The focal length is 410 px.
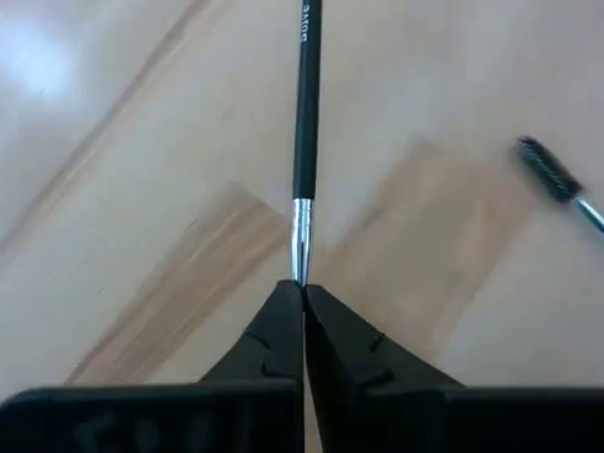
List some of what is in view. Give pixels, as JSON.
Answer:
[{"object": "brush", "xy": [302, 126]}]

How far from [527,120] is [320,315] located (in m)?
0.094

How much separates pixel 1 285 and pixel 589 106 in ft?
0.655

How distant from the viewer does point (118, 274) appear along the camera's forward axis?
0.427 ft

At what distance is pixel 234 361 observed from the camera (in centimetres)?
6.4

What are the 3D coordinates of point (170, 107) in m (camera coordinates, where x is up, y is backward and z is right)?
(0.043, -0.145, -0.048)

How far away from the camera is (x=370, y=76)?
13.9cm

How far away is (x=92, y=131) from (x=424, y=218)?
0.121m

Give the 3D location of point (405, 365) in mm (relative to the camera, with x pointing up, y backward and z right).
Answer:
(-22, -66, 16)

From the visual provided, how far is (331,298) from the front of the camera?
9.6 centimetres

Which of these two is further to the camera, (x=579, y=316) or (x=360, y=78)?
(x=360, y=78)

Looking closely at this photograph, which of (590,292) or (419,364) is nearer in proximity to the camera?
(419,364)

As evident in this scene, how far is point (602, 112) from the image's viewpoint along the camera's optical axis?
0.419 ft

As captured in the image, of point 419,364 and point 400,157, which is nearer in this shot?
point 419,364

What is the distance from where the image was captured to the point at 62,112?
0.150 m

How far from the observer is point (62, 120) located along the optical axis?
14.9 centimetres

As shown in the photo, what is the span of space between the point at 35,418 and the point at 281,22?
14.8cm

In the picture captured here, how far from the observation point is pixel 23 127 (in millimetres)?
150
